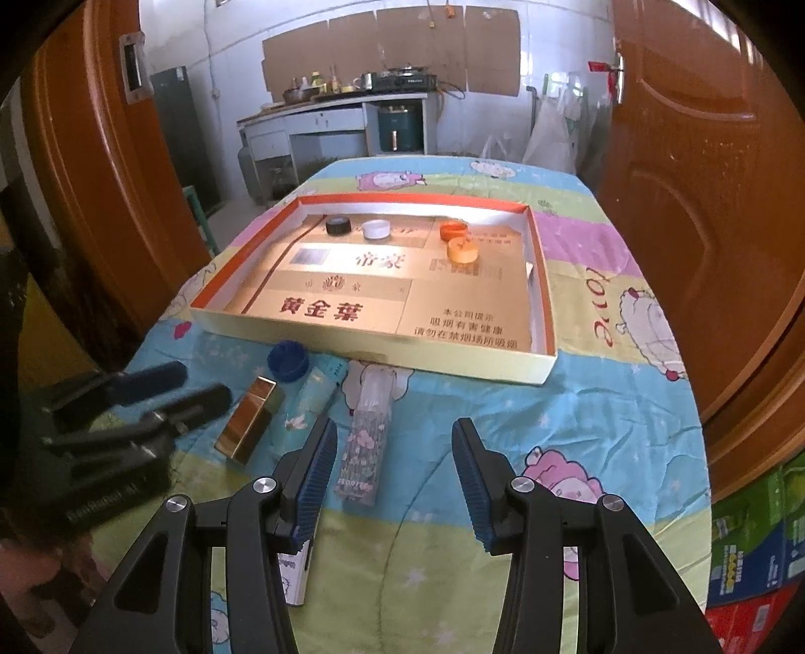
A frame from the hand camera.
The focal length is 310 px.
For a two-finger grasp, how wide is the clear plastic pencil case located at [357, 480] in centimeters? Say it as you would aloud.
Two centimetres

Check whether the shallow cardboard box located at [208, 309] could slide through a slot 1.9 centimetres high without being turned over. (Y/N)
N

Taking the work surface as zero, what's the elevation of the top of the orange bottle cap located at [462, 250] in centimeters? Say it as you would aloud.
Two centimetres

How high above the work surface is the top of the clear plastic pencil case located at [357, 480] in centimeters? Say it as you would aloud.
Two centimetres

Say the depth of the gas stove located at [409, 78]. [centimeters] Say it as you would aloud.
One hundred thirteen centimetres

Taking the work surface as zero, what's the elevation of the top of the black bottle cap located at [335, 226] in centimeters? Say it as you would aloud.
Two centimetres

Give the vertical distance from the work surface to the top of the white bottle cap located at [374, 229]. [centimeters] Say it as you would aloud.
Two centimetres

